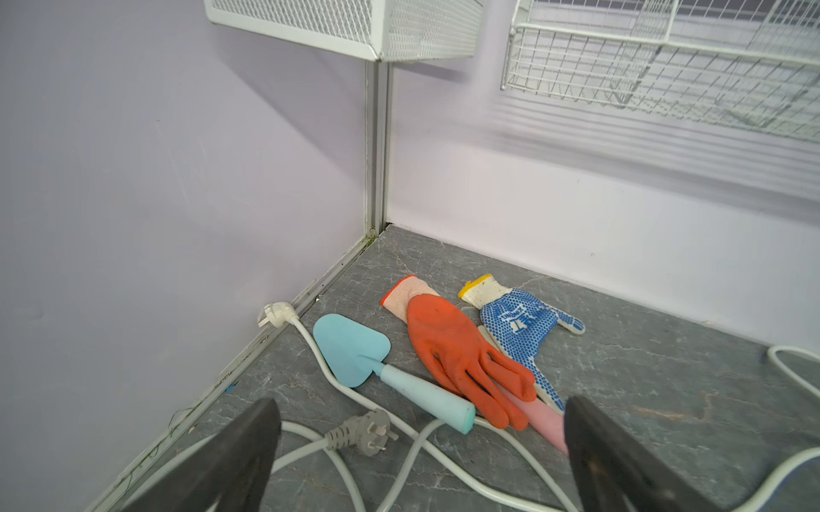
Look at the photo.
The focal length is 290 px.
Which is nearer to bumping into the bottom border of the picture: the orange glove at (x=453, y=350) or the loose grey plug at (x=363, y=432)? the loose grey plug
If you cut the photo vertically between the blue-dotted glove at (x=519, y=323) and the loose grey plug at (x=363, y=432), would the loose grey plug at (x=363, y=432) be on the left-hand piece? yes
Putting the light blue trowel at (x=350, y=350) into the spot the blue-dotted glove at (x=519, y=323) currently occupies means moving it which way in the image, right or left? right
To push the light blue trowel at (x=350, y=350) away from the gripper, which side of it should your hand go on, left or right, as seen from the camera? right
